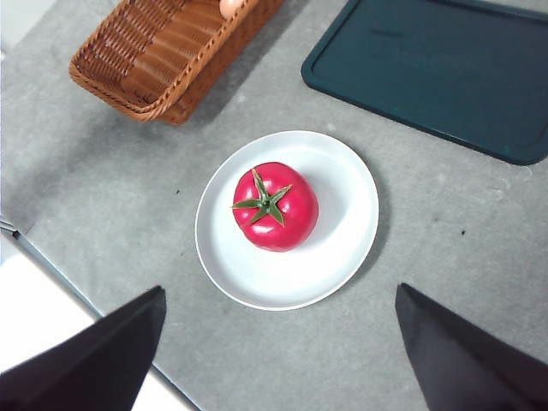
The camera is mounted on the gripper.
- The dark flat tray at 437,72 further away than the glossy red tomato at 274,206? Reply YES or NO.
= YES
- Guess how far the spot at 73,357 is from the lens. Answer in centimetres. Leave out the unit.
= 8.0
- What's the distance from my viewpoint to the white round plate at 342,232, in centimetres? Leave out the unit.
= 36.3
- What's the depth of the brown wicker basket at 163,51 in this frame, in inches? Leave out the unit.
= 21.1
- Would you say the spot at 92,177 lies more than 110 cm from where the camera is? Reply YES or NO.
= NO
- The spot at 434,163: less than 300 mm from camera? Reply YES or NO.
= NO
